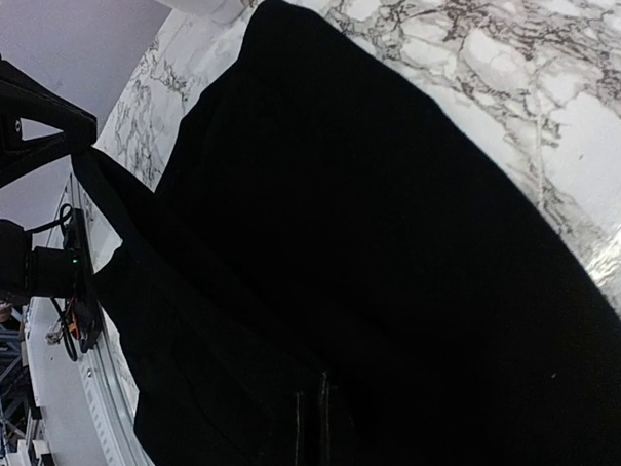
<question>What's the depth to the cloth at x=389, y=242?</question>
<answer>14.3cm</answer>
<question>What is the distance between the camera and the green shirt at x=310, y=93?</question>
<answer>Not found</answer>
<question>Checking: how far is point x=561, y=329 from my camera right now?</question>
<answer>9.9cm</answer>
